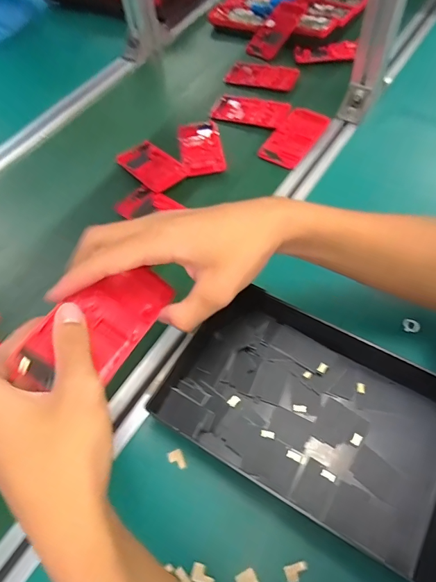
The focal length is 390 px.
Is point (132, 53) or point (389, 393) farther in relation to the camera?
point (132, 53)

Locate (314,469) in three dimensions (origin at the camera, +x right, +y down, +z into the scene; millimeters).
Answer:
(86, 160, 350)

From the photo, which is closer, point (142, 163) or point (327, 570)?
point (327, 570)

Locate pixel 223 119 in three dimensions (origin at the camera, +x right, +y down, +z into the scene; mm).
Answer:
(9, -281, 639)

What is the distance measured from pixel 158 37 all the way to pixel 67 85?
0.288 meters

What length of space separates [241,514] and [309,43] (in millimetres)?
771

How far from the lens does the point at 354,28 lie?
2.679 feet

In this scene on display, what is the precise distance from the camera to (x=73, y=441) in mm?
216

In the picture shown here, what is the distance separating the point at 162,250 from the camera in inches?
10.67

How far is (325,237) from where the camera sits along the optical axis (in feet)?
1.011

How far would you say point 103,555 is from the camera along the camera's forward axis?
0.200 m

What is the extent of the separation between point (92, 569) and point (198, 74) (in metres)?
0.872

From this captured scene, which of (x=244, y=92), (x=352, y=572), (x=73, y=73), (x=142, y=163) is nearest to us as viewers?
(x=352, y=572)

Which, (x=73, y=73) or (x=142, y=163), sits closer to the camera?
(x=142, y=163)

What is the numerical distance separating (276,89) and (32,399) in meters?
0.640

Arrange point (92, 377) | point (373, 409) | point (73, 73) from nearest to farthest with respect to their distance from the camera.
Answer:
point (92, 377) → point (373, 409) → point (73, 73)

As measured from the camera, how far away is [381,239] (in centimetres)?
31.8

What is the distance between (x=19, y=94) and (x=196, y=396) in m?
0.960

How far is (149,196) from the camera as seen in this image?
0.544 meters

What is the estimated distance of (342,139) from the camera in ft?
2.050

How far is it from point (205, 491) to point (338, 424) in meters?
0.138

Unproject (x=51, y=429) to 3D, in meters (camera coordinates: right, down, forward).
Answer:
(-0.092, 0.076, 0.214)

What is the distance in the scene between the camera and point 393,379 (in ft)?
1.279
